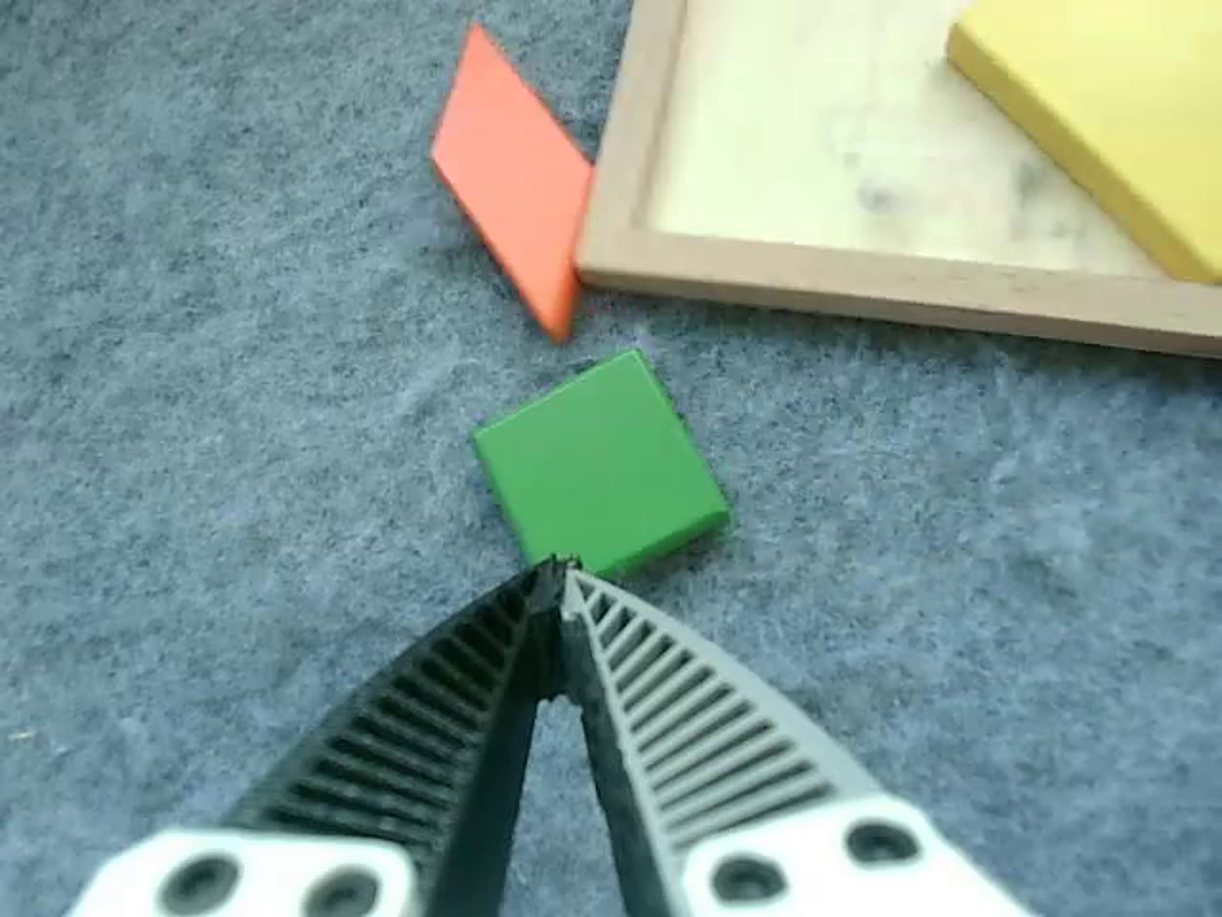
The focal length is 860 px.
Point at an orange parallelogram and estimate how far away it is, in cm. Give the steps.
Position in the image: (512, 176)
Endpoints: (469, 214), (576, 141)
Size in pixels = √((576 - 469)² + (214 - 141)²) = 130 px
Physical size ≈ 2.6 cm
Depth = focal length · physical size / size in pixels = 860 · 2.6 / 130 = 17.2 cm
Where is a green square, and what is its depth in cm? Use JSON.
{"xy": [602, 465], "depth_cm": 15.1}
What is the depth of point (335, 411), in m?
0.17
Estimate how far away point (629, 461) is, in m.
0.15
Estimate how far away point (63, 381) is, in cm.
18.6
